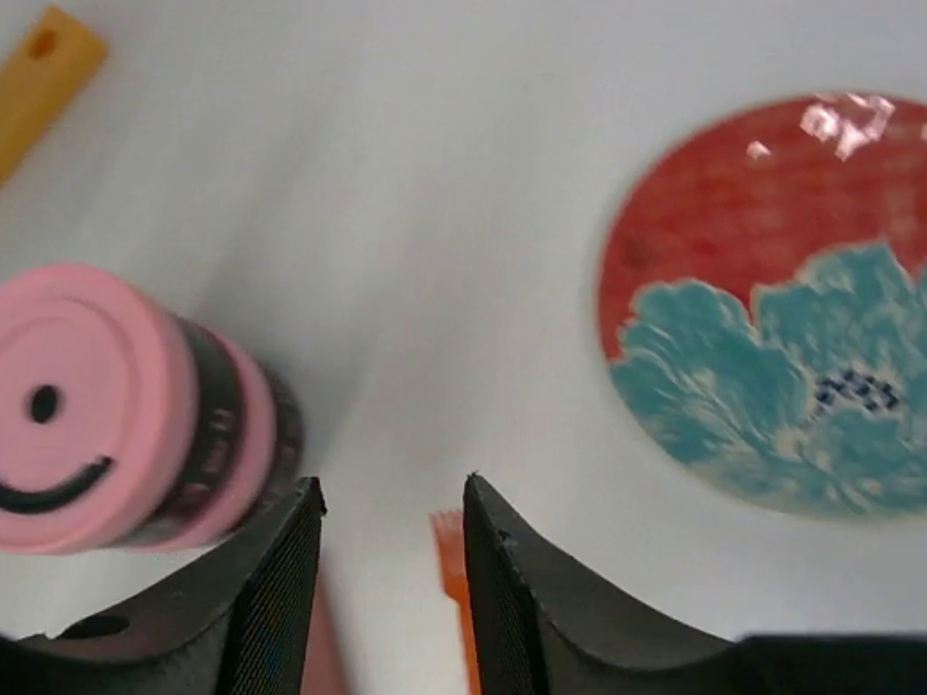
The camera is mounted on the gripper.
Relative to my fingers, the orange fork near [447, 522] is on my right.
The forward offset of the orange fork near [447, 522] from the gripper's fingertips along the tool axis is 11.0 cm.
